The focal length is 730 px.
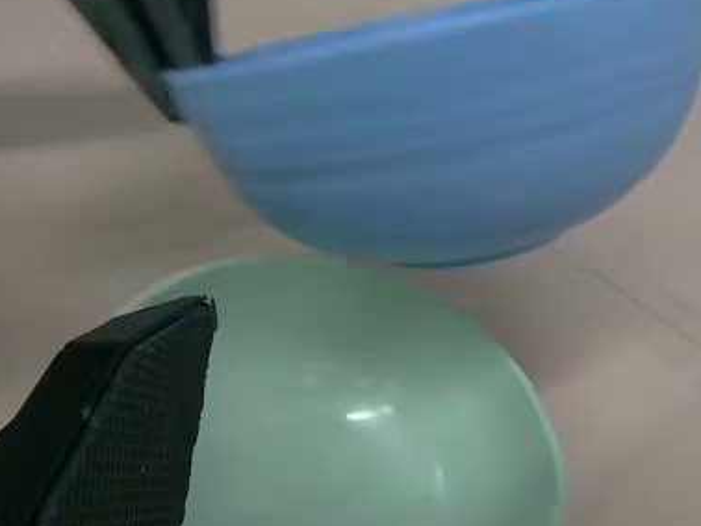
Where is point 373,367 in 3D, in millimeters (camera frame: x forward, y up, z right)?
(260, -37, 9)

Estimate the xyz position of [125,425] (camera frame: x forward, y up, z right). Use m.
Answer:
(0.073, -0.016, -0.022)

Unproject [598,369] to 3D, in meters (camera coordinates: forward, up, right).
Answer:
(0.314, -0.046, 0.108)

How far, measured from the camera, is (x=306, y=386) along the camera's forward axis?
0.845ft

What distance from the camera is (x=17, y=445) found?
6.6cm

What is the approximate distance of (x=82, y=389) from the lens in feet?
0.234

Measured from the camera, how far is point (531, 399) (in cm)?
23.6

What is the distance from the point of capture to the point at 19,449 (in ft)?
0.216

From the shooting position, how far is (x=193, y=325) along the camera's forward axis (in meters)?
0.095

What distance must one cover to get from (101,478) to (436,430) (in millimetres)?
195

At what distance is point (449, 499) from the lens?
0.239 m

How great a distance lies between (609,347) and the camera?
32.6 cm

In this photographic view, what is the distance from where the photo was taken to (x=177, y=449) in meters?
0.088

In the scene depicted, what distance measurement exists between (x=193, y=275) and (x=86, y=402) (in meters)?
0.165
